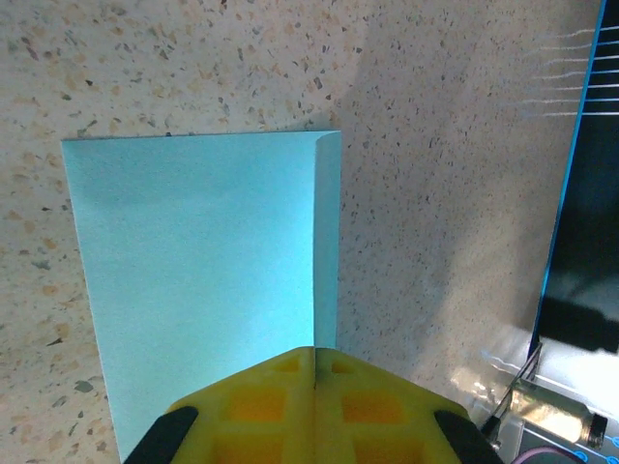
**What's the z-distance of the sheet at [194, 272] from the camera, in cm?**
Maybe 11.8 cm.

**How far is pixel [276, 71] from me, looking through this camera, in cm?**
Somewhere near 12.6 cm.

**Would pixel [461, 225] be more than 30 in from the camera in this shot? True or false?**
false

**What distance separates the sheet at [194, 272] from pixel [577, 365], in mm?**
It's about 686 mm.

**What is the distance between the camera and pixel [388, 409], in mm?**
About 71 mm from the camera.

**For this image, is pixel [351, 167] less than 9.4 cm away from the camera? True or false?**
false

